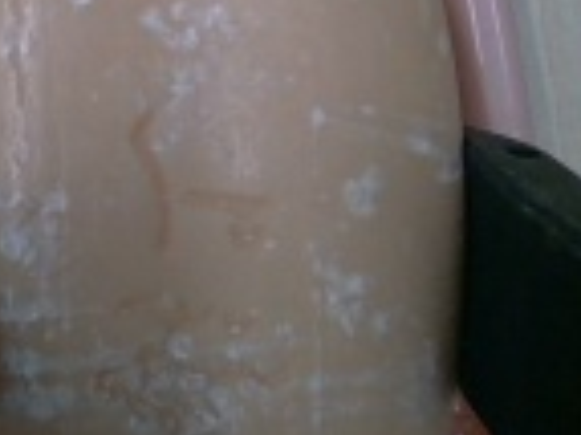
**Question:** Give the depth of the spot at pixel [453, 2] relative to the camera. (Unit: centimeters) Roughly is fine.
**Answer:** The camera is 12 cm from the spot at pixel [453, 2].

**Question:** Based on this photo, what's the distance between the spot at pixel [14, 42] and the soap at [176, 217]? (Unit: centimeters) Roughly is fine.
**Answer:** My estimate is 2 cm.

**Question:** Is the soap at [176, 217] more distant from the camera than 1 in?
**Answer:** yes

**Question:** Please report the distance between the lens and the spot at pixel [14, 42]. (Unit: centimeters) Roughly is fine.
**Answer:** The camera is 7 cm from the spot at pixel [14, 42].

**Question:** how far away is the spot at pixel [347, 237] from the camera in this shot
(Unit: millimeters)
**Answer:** 79 mm.

